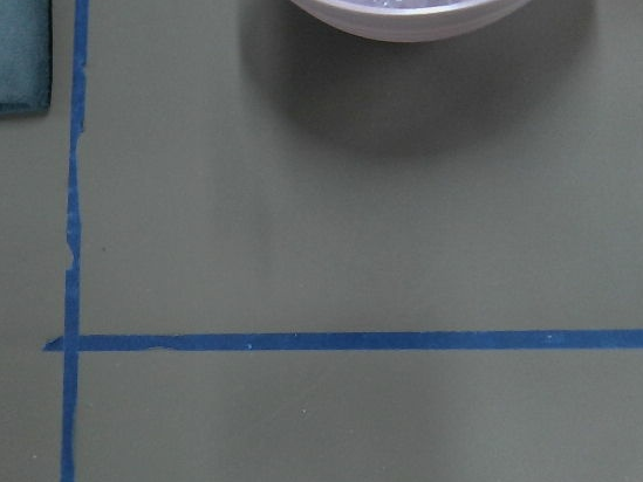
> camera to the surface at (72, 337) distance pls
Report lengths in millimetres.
333 mm
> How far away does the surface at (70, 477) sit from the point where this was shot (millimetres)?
325 mm
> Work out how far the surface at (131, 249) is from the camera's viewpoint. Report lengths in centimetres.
33 cm
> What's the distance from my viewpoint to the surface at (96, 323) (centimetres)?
33 cm
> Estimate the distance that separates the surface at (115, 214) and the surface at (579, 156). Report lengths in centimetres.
27 cm
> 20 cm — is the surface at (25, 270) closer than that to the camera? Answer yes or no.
no
